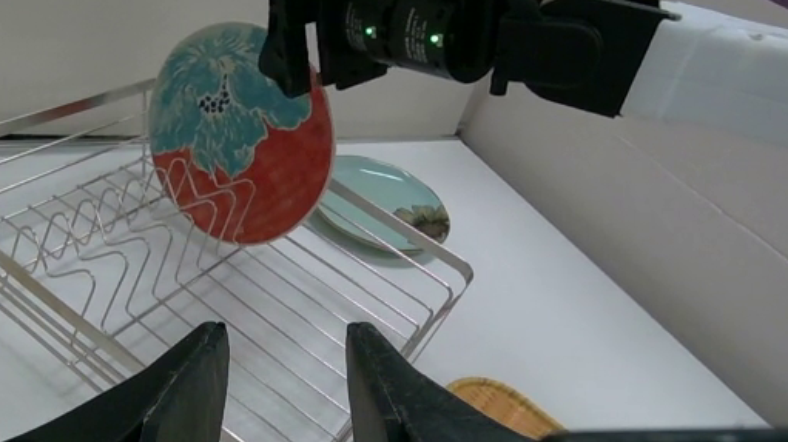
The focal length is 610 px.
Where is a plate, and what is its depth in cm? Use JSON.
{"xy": [244, 153], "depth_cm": 58.9}
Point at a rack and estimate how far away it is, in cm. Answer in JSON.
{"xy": [59, 222], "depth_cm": 61.1}
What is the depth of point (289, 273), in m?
0.658
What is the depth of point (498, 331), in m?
0.690
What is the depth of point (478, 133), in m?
1.079
